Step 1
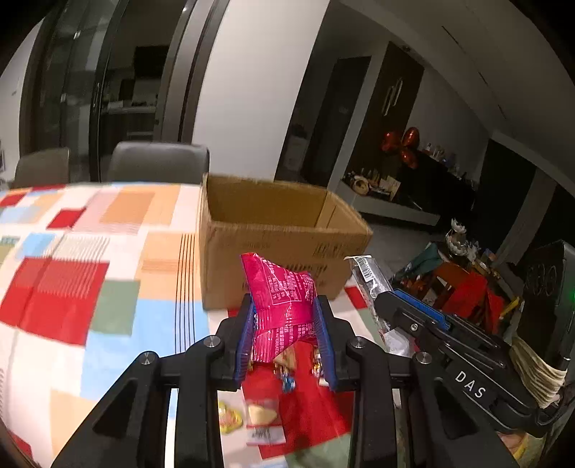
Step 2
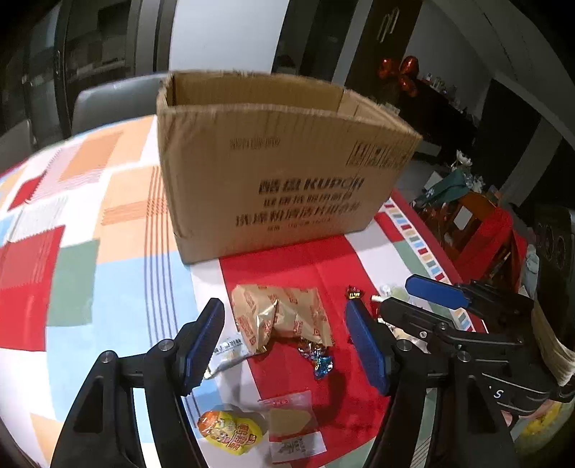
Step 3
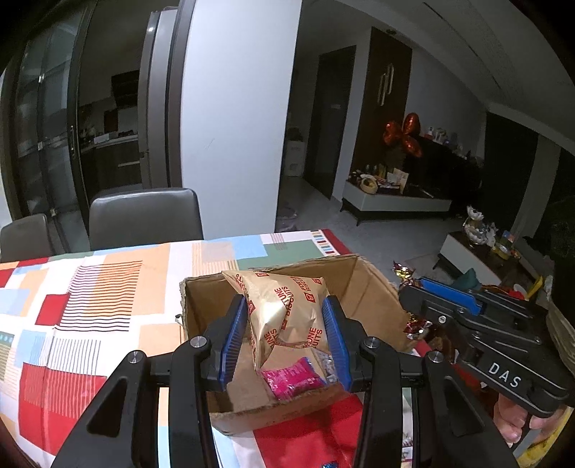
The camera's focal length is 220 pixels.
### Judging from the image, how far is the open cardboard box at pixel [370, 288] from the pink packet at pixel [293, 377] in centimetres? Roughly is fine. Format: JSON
{"result_cm": 16}

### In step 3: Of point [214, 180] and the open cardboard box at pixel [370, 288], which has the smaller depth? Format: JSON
{"result": "open cardboard box at pixel [370, 288]"}

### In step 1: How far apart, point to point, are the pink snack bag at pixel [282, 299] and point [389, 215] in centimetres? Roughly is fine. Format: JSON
{"result_cm": 285}

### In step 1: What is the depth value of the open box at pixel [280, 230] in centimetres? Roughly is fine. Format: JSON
{"result_cm": 25}

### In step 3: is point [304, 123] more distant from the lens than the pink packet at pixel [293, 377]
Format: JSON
{"result": true}

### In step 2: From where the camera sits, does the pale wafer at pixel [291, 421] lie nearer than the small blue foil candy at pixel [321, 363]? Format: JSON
{"result": true}

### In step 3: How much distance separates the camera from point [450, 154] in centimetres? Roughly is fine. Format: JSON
{"result_cm": 244}

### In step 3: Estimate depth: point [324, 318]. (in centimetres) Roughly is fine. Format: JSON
{"result_cm": 11}

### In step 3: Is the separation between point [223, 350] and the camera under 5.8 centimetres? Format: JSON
{"result": false}

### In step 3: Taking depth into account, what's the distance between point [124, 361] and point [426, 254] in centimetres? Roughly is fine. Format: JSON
{"result_cm": 251}

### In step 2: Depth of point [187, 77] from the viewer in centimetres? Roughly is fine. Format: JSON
{"result_cm": 17}

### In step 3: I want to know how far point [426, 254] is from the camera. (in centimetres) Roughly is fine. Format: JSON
{"result_cm": 201}

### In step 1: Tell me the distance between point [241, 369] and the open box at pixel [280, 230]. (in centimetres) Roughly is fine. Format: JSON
{"result_cm": 18}

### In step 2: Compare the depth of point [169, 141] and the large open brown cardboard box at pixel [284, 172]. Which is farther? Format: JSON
{"result": "large open brown cardboard box at pixel [284, 172]"}

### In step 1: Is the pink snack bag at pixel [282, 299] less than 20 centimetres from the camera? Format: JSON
{"result": true}

